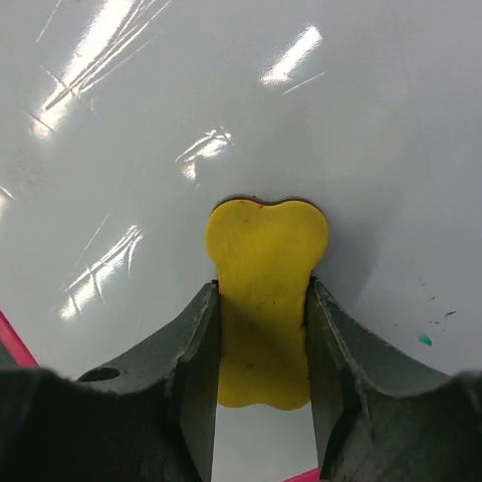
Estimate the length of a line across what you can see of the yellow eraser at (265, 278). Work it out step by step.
Actual size ~ 6.6 cm
Opposite edges: (261, 404), (268, 205)
Size in the image = sqrt((268 - 261)**2 + (404 - 205)**2) = 199 px
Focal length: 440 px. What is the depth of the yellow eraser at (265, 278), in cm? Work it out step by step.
Distance from the camera = focal length * actual size / size in the image = 440 * 6.6 / 199 = 14.6 cm
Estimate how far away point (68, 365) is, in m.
0.162
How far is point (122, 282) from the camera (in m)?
0.153
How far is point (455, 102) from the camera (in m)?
0.139
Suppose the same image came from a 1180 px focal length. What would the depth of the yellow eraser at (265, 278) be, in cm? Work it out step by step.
Distance from the camera = focal length * actual size / size in the image = 1180 * 6.6 / 199 = 39.1 cm
